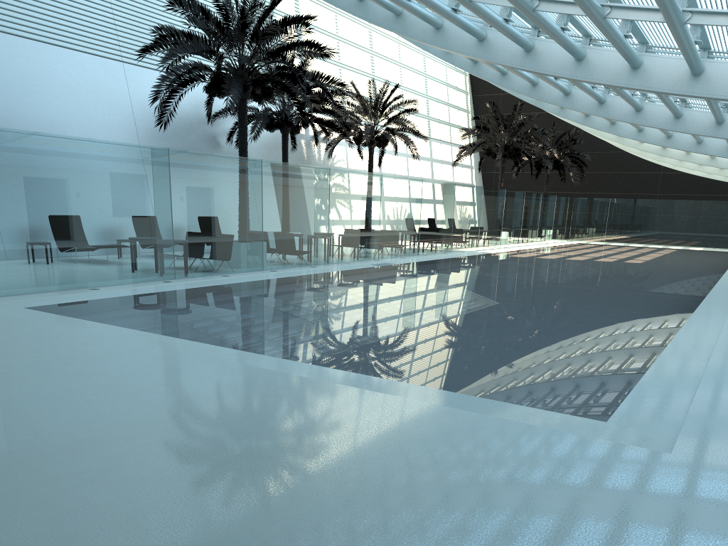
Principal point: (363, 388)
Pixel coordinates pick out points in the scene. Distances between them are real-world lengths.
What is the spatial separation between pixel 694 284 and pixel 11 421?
16.7 meters

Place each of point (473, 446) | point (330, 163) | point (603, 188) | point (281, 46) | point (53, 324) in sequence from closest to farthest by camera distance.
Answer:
point (473, 446) < point (53, 324) < point (281, 46) < point (330, 163) < point (603, 188)

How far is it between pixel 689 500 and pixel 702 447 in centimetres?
106

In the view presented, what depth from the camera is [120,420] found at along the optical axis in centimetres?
476

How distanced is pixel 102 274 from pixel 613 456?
1035 centimetres

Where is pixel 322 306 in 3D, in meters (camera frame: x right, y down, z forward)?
(-0.72, -1.41, 10.71)

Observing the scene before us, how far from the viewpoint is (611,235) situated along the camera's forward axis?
38.4 metres

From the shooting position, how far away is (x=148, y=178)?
40.3ft

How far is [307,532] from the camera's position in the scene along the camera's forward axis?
10.6ft

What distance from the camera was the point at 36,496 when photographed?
11.5 ft

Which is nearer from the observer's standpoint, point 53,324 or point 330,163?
point 53,324

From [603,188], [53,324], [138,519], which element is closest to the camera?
[138,519]

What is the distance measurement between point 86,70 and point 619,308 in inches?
646

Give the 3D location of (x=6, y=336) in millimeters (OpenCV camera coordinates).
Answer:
(-4280, -620, 7426)

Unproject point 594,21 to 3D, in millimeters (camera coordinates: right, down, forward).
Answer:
(2953, -4694, 7934)

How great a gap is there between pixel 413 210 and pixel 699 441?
18184 mm

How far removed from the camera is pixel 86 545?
303cm

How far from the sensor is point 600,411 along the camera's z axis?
18.1 feet

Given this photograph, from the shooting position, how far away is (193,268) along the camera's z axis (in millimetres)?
13652

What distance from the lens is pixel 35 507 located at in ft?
11.1

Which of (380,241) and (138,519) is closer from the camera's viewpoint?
(138,519)

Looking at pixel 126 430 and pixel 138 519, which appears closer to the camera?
pixel 138 519

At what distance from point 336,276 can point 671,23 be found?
918cm
